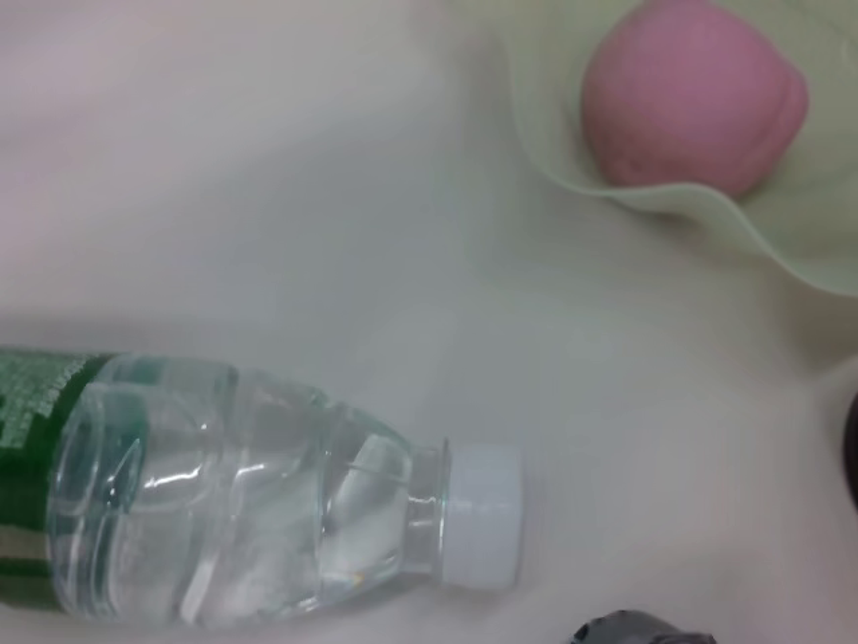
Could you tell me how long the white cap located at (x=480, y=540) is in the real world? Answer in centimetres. 3.2 cm
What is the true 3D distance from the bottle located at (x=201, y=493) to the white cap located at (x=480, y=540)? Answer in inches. 2.4 in
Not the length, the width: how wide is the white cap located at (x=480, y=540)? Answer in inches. 0.7 in
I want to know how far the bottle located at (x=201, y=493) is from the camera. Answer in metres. 0.175 m
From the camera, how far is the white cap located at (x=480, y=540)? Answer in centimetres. 18.3 cm
